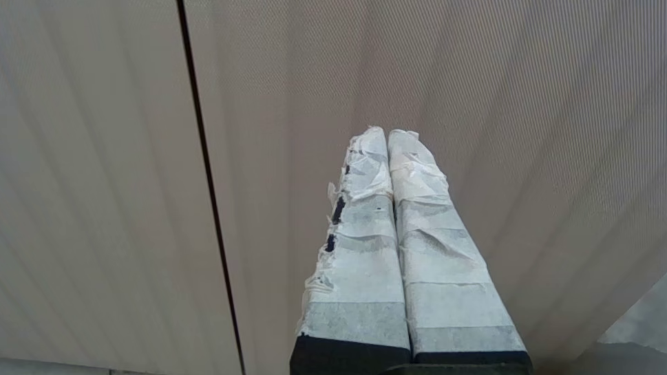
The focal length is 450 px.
depth of the spot at pixel (140, 157)
Answer in a sentence.
It's 13.4 in away.

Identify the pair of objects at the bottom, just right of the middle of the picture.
They are the gripper's two fingers, wrapped in worn white tape.

how far the spot at pixel (116, 245) from the spot at pixel (580, 328)
Tell me briefly.
Roughly 19.2 in in a straight line.

what's the real distance the ribbed cabinet door at (459, 56) to the spot at pixel (587, 21)
Answer in a sentence.
That's roughly 2.8 in.

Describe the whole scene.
Two gripper fingers wrapped in frayed white tape point up into the view, side by side, with black material at their base. Behind them is a beige-grey surface with soft ridges or folds, split by a thin dark gap on the left. A paler patch shows in the lower right corner.

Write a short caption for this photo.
Taped gripper fingers before ribbed panels

